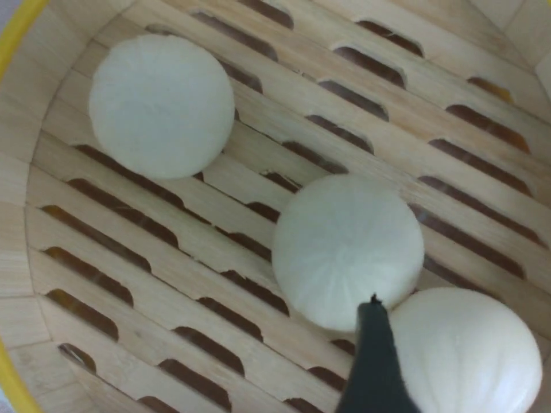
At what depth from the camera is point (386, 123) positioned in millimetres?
199

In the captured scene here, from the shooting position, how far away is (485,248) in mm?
194

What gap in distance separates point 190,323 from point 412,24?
0.142 m

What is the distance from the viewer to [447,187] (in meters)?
0.196

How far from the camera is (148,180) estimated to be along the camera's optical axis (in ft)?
0.671

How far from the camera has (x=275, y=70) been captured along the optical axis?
0.674 feet

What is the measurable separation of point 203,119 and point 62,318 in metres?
0.096

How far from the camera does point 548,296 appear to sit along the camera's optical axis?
18.6 centimetres

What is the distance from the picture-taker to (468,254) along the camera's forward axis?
19.1 centimetres

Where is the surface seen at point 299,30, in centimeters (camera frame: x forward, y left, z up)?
(20.6, -0.9, 6.9)

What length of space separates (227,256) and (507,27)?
0.443ft

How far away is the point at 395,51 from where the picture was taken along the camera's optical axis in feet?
0.662

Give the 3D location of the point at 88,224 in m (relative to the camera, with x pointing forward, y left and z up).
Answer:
(0.206, 0.074, -0.007)

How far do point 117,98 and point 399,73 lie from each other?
0.107 meters

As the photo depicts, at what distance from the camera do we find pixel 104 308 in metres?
0.201

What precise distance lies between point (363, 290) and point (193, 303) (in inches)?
2.67

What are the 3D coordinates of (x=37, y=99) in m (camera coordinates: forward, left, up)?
(0.207, 0.095, 0.042)

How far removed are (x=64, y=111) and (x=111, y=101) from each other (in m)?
0.038
